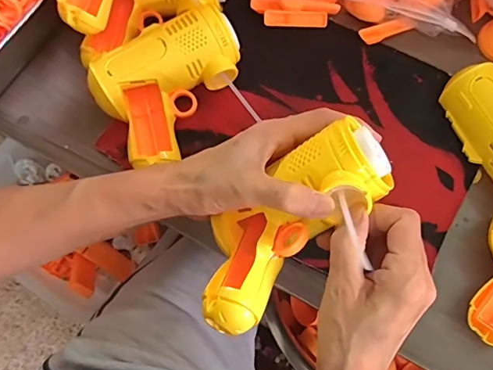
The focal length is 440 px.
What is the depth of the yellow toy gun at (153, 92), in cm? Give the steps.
Endpoints: (100, 108), (235, 32)
Actual span ≈ 13.9 cm
Span in pixels = √((235 − 100)² + (108 − 32)²) = 155 px
Depth = focal length × actual span / span in pixels = 440 × 13.9 / 155 = 39.5 cm
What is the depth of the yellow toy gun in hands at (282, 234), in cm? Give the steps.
Endpoints: (202, 312), (376, 138)
Actual span ≈ 16.4 cm
Span in pixels = √((376 − 202)² + (312 − 138)²) = 246 px
Depth = focal length × actual span / span in pixels = 440 × 16.4 / 246 = 29.3 cm
